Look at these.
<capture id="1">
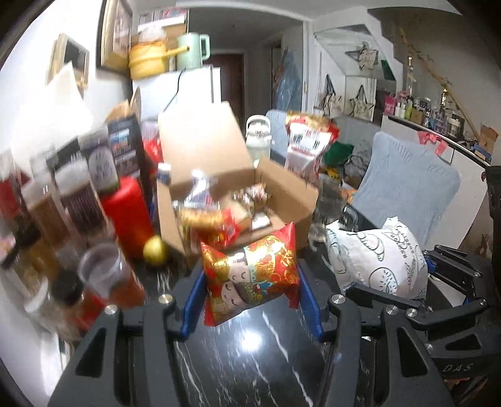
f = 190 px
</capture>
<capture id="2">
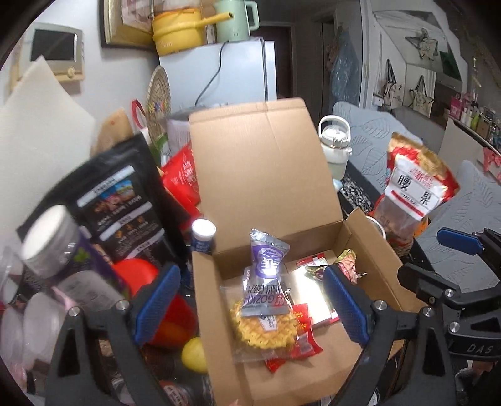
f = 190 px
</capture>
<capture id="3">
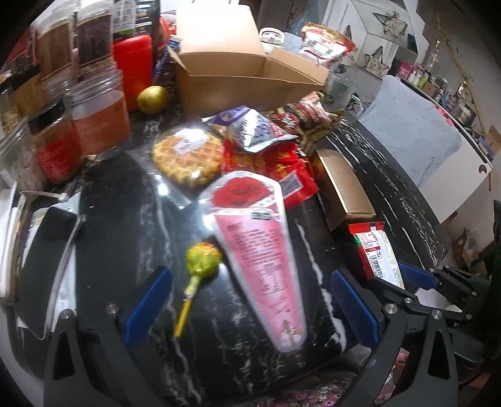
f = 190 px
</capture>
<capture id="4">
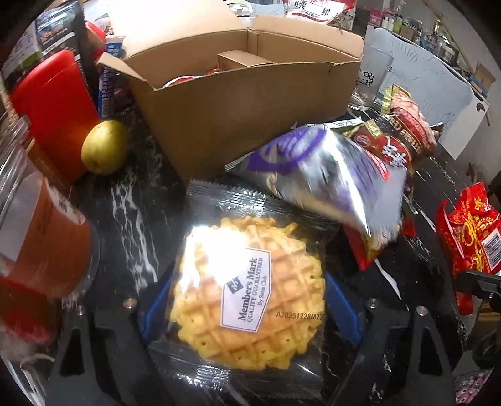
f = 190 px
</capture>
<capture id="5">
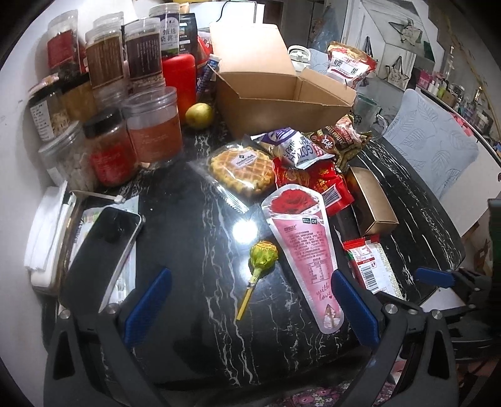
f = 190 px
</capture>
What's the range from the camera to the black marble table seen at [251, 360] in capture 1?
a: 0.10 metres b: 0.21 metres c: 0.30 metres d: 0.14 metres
b
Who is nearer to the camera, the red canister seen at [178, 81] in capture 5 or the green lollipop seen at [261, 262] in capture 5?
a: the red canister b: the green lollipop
b
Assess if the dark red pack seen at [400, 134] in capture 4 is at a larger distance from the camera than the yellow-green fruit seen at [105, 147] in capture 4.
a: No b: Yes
a
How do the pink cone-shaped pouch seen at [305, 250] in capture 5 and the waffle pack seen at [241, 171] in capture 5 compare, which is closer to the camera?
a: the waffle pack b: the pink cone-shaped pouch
b
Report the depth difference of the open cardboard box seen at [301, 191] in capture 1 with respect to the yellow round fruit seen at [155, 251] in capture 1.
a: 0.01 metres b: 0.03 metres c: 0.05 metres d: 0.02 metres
c
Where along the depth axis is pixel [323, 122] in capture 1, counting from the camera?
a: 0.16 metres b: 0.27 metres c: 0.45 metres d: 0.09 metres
c
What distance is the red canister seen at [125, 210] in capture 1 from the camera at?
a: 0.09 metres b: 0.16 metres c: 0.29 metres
c
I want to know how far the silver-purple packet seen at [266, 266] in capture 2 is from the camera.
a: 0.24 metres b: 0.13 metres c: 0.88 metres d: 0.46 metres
a
